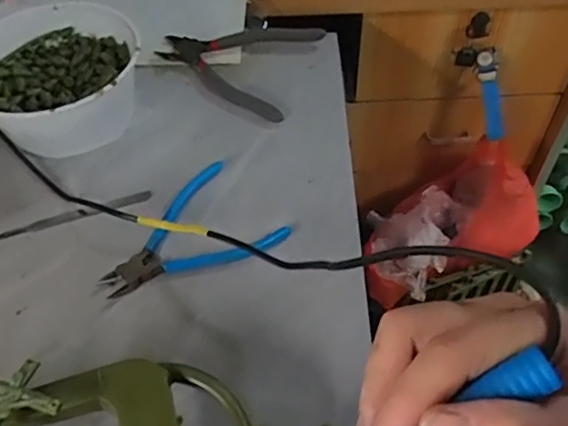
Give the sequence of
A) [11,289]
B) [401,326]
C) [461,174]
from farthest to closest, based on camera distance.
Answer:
[461,174], [11,289], [401,326]

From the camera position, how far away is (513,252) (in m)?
0.944

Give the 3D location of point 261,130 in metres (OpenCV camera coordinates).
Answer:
(-0.022, -0.081, 0.564)

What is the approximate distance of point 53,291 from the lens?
456 mm

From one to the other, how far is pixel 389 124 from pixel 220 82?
1.179 feet

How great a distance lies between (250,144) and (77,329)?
0.229 m

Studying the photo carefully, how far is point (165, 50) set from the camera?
2.099ft

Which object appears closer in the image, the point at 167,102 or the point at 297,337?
the point at 297,337

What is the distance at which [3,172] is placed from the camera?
53.5cm

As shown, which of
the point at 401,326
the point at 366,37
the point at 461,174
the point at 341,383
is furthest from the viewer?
the point at 461,174

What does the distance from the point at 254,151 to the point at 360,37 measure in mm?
310

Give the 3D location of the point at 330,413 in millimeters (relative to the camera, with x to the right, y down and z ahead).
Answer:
(31, 134, 384)

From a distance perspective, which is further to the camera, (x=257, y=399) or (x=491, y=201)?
(x=491, y=201)

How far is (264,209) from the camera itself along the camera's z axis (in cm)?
50.5

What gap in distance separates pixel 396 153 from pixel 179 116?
17.66 inches

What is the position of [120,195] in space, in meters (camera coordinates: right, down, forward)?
(-0.150, -0.016, 0.528)

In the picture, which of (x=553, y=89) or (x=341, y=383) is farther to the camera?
(x=553, y=89)

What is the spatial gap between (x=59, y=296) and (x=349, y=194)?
25.2 cm

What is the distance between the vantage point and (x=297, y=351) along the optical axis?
1.349ft

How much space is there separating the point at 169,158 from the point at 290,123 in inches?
4.79

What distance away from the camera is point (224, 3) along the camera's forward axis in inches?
27.38

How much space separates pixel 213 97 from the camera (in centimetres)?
59.4

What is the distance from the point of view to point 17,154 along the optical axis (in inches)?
21.52
